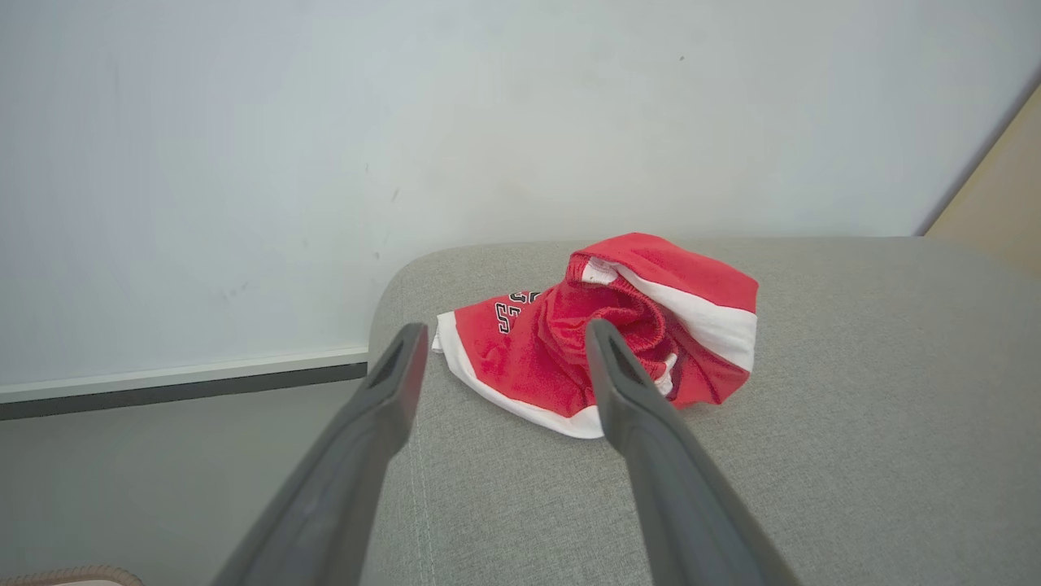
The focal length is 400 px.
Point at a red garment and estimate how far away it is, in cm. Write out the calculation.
Pixel: (673, 298)
Opposite edges: (460, 378), (754, 295)
Span in pixels = √((754 - 460)² + (378 - 295)²) = 305 px
Real span ≈ 21.2 cm
Depth = focal length · real span / span in pixels = 400 · 21.2 / 305 = 27.8 cm
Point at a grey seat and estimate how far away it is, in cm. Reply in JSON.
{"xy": [873, 440], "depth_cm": 29.0}
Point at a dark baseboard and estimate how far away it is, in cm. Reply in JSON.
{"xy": [218, 389], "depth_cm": 64.0}
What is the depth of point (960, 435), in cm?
30.4
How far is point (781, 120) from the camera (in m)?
0.618
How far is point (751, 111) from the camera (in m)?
0.594
